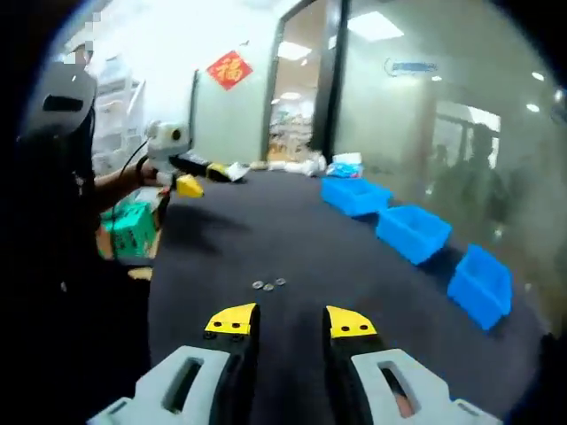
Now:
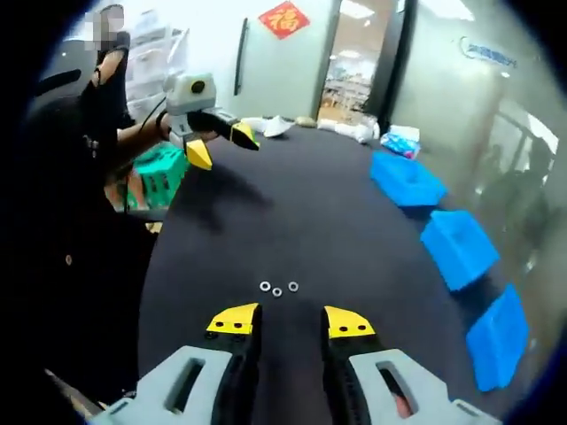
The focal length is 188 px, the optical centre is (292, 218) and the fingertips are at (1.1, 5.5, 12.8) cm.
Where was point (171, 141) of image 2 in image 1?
[157, 180]
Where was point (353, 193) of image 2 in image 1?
[311, 213]
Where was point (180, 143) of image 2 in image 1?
[168, 180]
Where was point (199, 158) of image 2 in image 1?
[191, 190]
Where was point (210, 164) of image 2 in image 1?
[201, 193]
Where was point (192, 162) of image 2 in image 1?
[185, 194]
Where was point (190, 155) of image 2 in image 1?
[182, 188]
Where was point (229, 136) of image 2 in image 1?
[206, 175]
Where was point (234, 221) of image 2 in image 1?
[220, 245]
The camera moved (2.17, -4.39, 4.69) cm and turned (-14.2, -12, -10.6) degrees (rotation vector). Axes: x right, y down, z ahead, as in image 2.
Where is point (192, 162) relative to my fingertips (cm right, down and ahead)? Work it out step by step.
In image 1: (185, 194)
Lens distortion: too large to triangulate
Estimated depth: about 19.5 cm
Right of the camera: about -11.9 cm
Down from the camera: about -6.7 cm
Offset = (right, down, depth) - fingertips = (-11.9, -6.7, 19.5) - (1.1, 5.5, 12.8) = (-13.0, -12.2, 6.7) cm
Between the fingers? no
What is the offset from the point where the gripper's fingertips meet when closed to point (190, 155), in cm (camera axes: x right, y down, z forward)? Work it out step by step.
In image 1: (182, 188)
Lens distortion: too large to triangulate
Estimated depth: about 19.1 cm
Right of the camera: about -12.1 cm
Down from the camera: about -7.5 cm
Offset = (right, down, depth) - fingertips = (-12.1, -7.5, 19.1) - (1.1, 5.5, 12.8) = (-13.2, -13.0, 6.3) cm
Between the fingers? no
